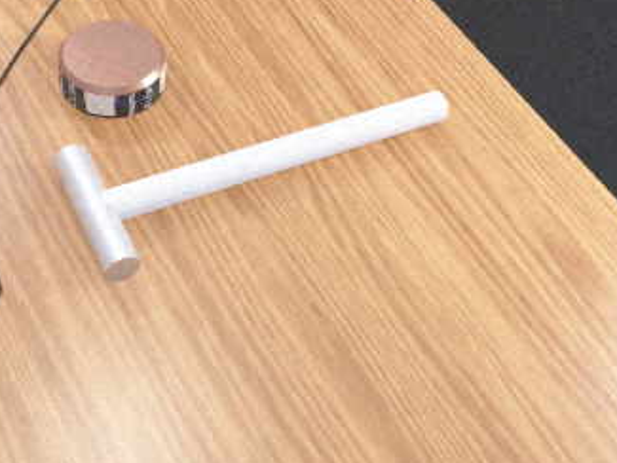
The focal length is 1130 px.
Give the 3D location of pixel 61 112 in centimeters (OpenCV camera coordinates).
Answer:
(-19.4, -9.3, 87.6)

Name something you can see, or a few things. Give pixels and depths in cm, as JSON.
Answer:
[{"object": "hammer", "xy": [219, 173], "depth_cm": 82.8}]

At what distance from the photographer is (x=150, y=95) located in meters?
0.876

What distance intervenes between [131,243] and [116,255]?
19 millimetres

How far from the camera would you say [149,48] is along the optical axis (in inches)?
34.71

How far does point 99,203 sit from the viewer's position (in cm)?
79.4

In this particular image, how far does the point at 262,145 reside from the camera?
847 millimetres

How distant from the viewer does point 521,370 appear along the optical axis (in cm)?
78.4

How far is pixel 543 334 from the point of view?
80.4cm

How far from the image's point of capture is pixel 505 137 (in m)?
0.916

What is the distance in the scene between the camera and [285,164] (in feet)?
2.791

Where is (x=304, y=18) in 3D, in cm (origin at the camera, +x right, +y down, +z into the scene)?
(-0.3, -18.6, 97.6)
